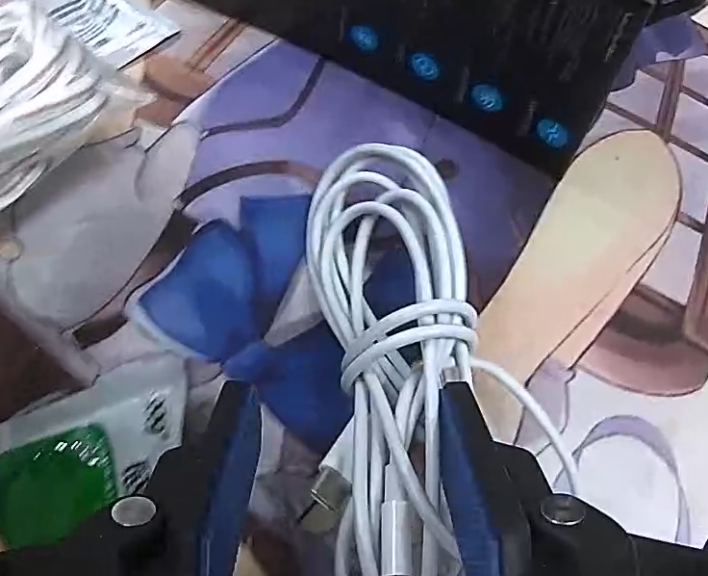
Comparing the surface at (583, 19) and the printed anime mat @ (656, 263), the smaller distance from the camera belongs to the surface at (583, 19).
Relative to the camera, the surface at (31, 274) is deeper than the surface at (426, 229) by 0.8 inches.
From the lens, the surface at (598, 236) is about 6.5 inches away.
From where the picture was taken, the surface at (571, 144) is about 6.2 inches away.
